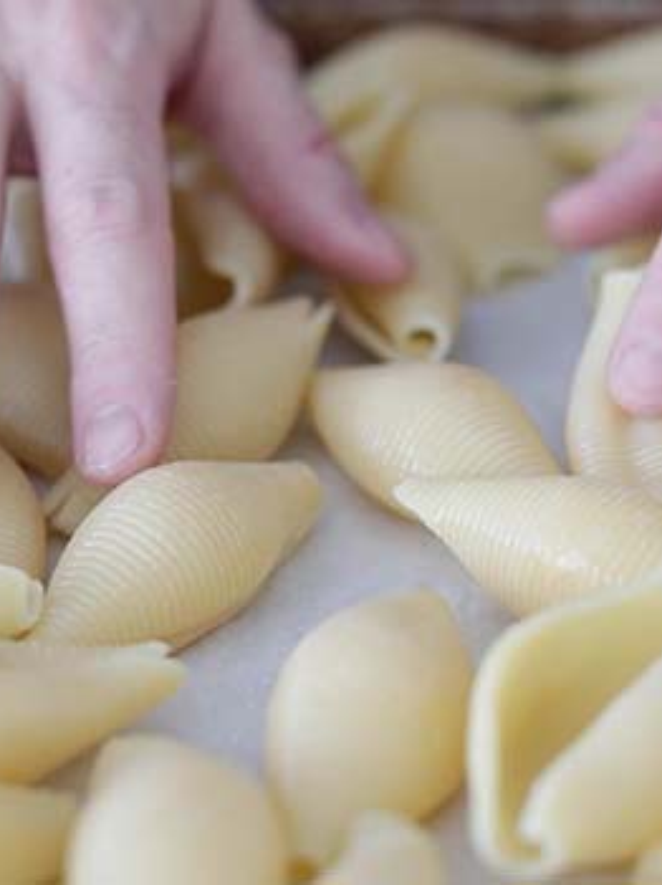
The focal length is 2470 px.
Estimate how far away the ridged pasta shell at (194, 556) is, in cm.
39.5
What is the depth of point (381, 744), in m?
0.354
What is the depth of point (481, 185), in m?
0.549
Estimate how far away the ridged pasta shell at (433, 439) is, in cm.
43.1
